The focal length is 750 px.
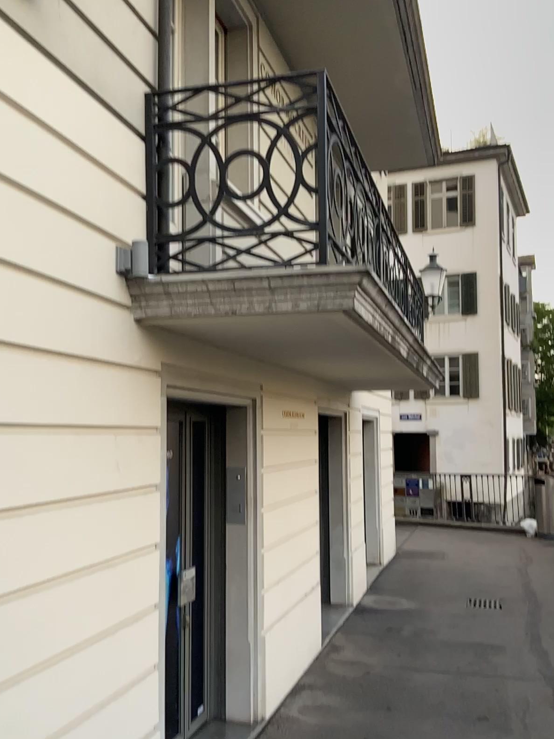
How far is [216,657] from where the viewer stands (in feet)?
15.9

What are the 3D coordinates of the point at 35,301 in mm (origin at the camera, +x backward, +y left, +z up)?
(-2612, 846, 239)

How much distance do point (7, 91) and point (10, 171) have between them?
0.88 ft

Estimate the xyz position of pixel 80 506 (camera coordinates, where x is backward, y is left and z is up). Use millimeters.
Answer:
(-2873, 759, -532)

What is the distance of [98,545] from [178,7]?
11.1 ft

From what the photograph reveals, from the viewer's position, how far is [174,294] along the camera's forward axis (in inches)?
127

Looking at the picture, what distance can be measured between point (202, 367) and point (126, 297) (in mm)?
1038

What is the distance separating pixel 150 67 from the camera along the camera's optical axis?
356 cm

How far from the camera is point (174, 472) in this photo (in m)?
4.77

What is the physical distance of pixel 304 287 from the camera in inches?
123

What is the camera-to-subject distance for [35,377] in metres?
2.60

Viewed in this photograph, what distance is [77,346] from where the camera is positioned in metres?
2.87

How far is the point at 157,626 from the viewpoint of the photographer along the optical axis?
3374 millimetres

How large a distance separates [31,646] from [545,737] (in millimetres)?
3643

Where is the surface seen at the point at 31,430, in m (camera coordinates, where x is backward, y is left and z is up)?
(-2.57, 0.85, -0.21)

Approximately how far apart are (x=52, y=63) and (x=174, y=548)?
9.82 ft

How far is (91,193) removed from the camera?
3034 millimetres
